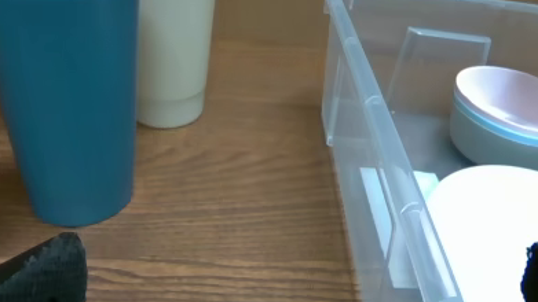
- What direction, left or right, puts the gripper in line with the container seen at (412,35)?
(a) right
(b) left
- (a)
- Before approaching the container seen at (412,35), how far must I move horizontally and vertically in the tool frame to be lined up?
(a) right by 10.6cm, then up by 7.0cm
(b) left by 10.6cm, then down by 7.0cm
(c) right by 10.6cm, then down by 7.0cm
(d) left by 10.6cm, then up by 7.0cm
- (c)
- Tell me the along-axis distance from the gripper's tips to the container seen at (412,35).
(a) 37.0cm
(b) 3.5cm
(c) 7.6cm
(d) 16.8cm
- (a)
